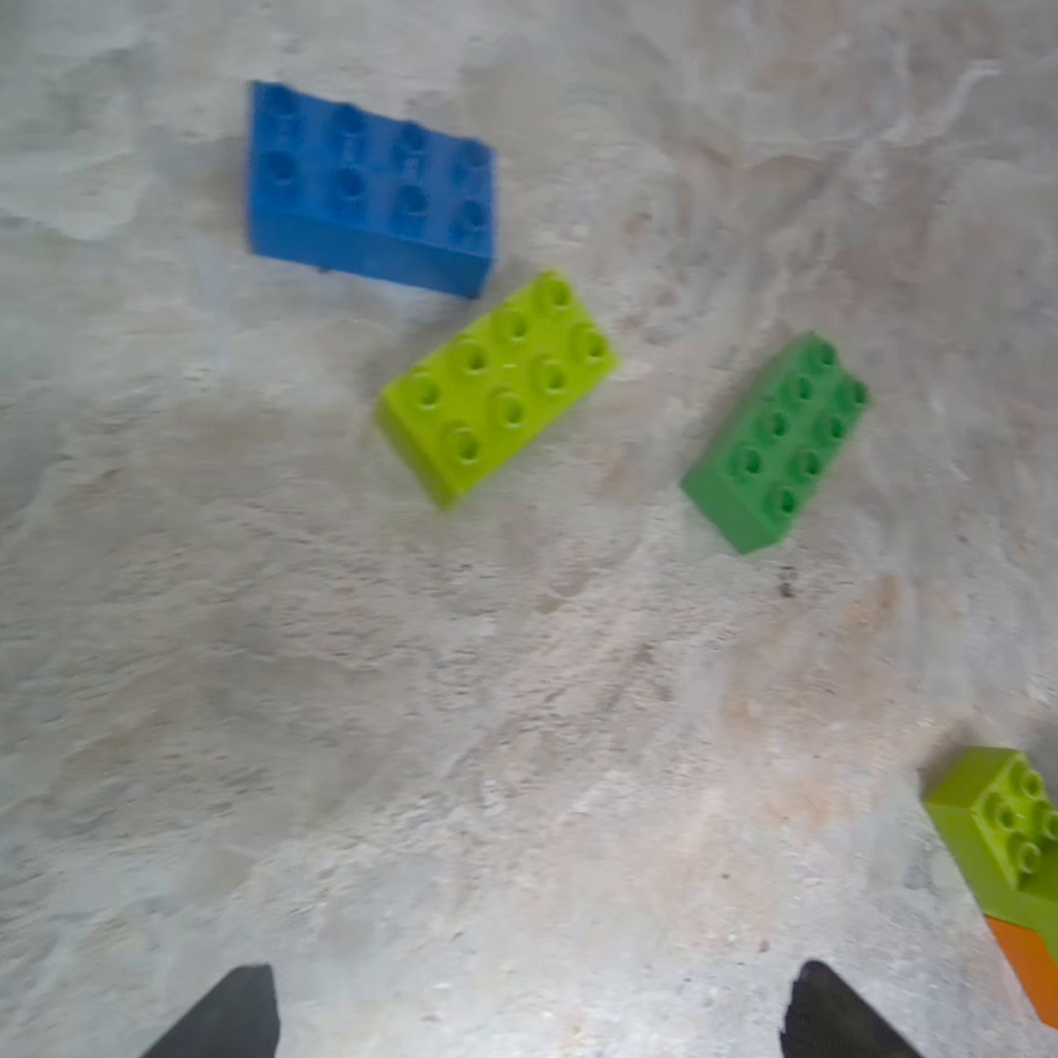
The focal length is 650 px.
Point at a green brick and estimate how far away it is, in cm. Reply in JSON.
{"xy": [776, 442], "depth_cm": 19.9}
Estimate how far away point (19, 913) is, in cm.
14.1
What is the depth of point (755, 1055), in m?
0.19
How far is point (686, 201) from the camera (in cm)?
22.2
